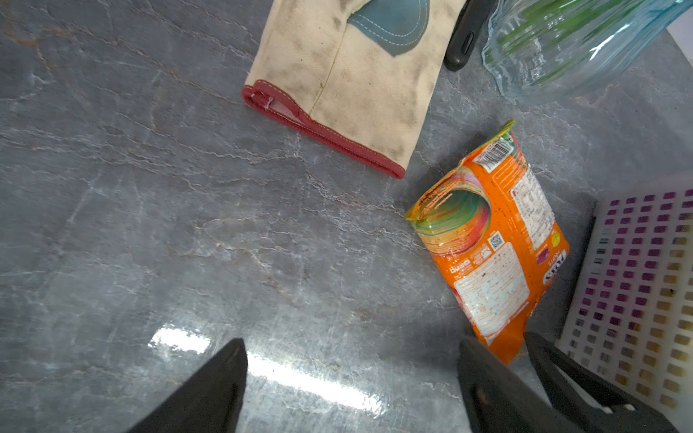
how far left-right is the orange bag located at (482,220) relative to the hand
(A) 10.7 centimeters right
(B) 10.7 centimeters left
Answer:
A
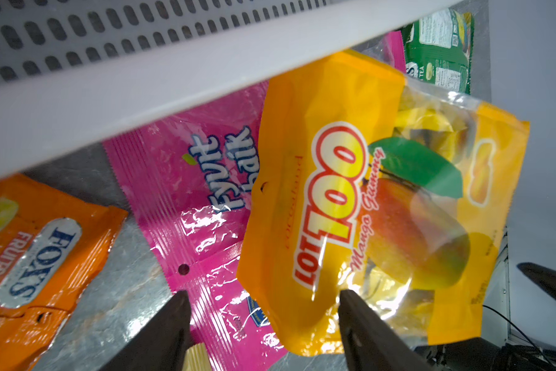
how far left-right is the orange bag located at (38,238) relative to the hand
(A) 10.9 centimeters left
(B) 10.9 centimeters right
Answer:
A
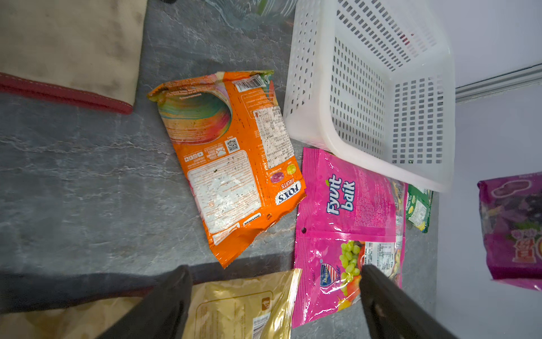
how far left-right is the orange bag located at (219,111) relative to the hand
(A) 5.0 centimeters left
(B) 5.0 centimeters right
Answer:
A
